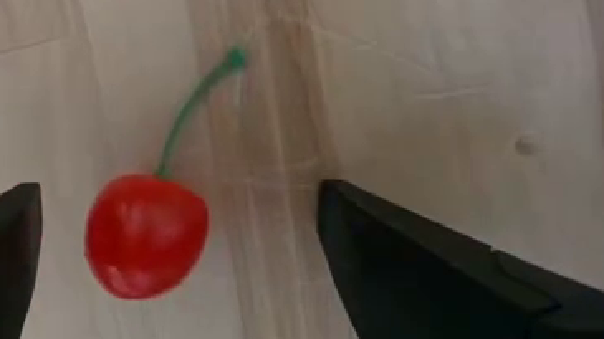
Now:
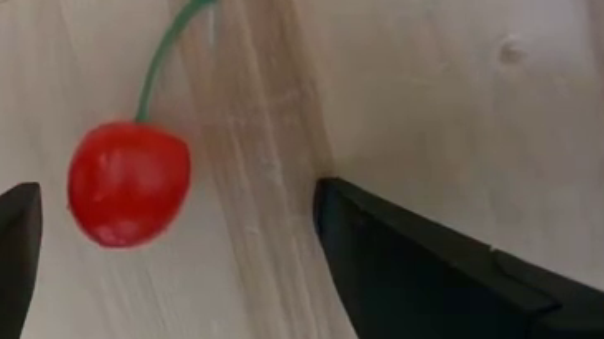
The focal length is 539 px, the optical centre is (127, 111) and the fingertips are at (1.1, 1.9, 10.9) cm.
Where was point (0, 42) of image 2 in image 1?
[28, 81]
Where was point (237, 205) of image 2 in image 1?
[247, 263]
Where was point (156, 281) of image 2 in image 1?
[164, 335]
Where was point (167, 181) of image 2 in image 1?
[184, 237]
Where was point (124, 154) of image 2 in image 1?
[144, 208]
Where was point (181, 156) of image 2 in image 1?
[199, 215]
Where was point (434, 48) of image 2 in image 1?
[452, 132]
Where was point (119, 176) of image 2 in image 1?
[138, 228]
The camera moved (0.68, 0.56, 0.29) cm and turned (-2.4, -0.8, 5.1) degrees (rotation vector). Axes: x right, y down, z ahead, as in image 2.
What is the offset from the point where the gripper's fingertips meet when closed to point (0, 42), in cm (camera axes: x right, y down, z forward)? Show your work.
In image 1: (28, 81)
Lens distortion: small
Without the rotation = (28, 81) rotated by (2.4, 0.8, -5.1) degrees = (32, 67)
Shift in x = 32 - 0 = 32 px
Pixels from centre = 32 - 127 = -95 px
Depth = (focal length × move right - pixels from centre × move ahead) / shift = (539 × 0.68 - (-95) × 0.29) / 32 = (366.52 - (-27.55)) / 32 = 394.07 / 32 = 12.3 cm
Right of the camera = (x - centre x) × depth / focal length = (0 - 127) × 12.3 / 539 = -2.9 cm
Down from the camera = (y - centre y) × depth / focal length = (42 - 111) × 12.3 / 539 = -1.6 cm
From the fingertips = (right, down, depth) - fingertips = (-2.9, -1.6, 12.3) - (1.1, 1.9, 10.9) = (-4.0, -3.5, 1.4) cm
Between the fingers? no
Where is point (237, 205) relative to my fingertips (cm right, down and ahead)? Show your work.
In image 1: (247, 263)
Lens distortion: small
Without the rotation = (247, 263) rotated by (2.4, 0.8, -5.1) degrees = (266, 228)
Shift in x = 266 - 237 = 29 px
Pixels from centre = 266 - 127 = 139 px
Depth = (focal length × move right - pixels from centre × move ahead) / shift = (539 × 0.68 - 139 × 0.29) / 29 = (366.52 - 40.31) / 29 = 326.21 / 29 = 11.2 cm
Right of the camera = (x - centre x) × depth / focal length = (237 - 127) × 11.2 / 539 = 2.3 cm
Down from the camera = (y - centre y) × depth / focal length = (205 - 111) × 11.2 / 539 = 2.0 cm
From the fingertips = (right, down, depth) - fingertips = (2.3, 2.0, 11.2) - (1.1, 1.9, 10.9) = (1.2, 0.1, 0.3) cm
Between the fingers? yes
